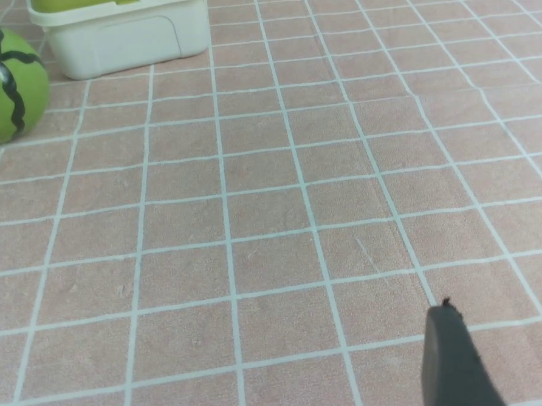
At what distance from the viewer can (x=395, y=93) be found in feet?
1.238

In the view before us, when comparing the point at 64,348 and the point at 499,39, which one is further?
the point at 499,39

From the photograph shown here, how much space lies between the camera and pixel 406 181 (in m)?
0.310

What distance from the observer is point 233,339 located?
250 mm

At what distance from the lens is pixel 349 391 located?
223 millimetres

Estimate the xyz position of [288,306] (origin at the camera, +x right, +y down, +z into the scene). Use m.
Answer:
(0.008, 0.049, 0.258)

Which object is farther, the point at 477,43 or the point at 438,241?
the point at 477,43

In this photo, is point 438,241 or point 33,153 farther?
point 33,153

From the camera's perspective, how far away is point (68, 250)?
0.309 metres

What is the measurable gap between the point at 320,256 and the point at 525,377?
0.355ft

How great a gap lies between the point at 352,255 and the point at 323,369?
0.065 metres

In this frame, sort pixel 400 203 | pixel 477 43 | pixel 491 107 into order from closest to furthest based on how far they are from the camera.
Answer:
pixel 400 203, pixel 491 107, pixel 477 43

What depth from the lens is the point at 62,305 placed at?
28.0 cm

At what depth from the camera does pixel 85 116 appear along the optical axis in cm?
40.9

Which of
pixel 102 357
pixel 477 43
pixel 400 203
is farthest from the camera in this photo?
pixel 477 43

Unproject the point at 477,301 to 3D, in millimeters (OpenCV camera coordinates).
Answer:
(93, 45, 245)

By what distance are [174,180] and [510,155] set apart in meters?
0.200

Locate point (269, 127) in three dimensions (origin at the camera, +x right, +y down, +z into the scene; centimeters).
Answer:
(-0.1, -5.0, 36.8)

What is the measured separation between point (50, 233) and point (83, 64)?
16.7 cm

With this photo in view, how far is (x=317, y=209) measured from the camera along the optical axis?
30.4 centimetres

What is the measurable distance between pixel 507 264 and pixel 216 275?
14.2 cm

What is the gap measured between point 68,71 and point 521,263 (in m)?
0.354

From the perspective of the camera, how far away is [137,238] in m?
0.307
